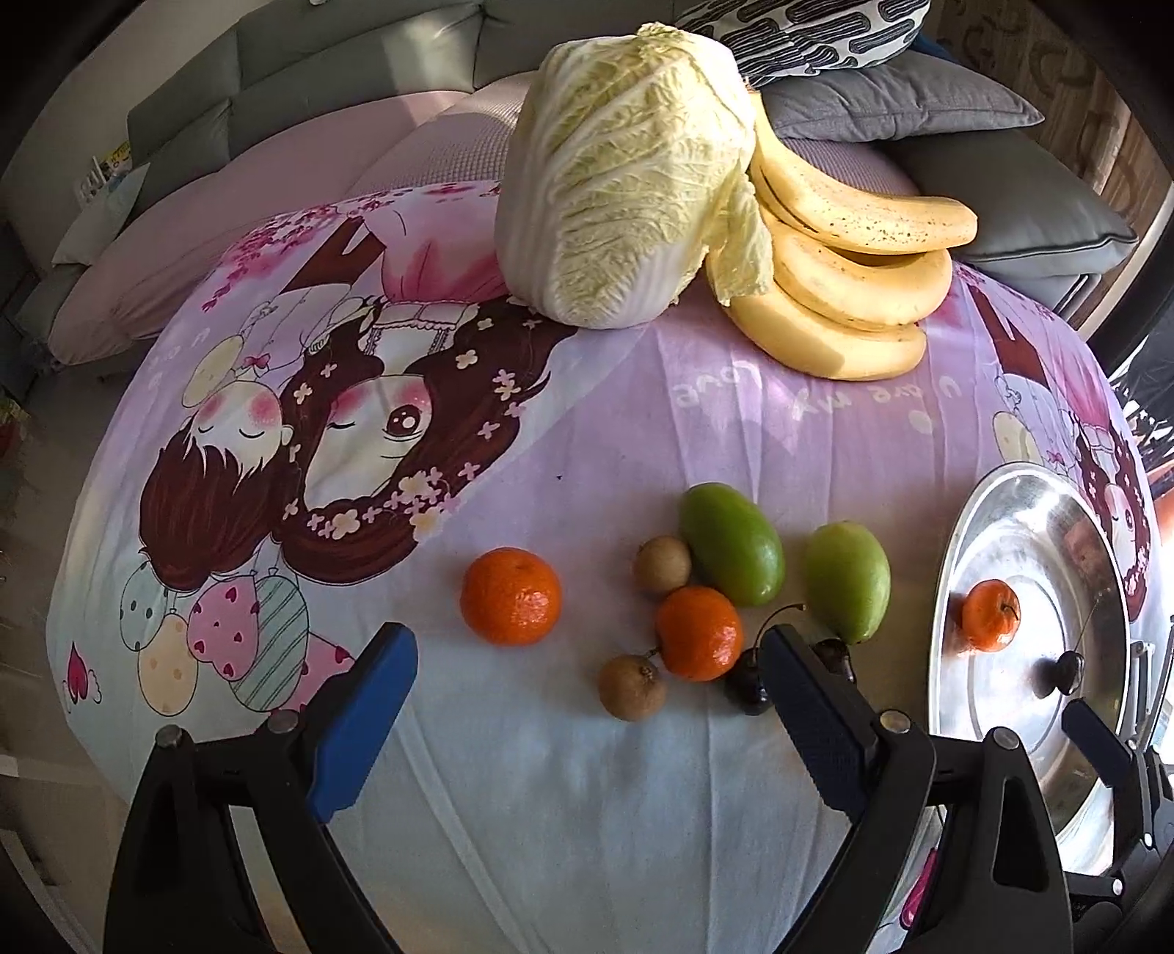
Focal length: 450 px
Question: Estimate the orange at [511, 594]'s real width, not how big it looks in the image.
[1] 4 centimeters [2] 6 centimeters
Answer: [1] 4 centimeters

Question: How much is the distance from the orange at [511, 594] to the dark cherry at [743, 687]?
[1] 21 centimeters [2] 45 centimeters [3] 10 centimeters
Answer: [3] 10 centimeters

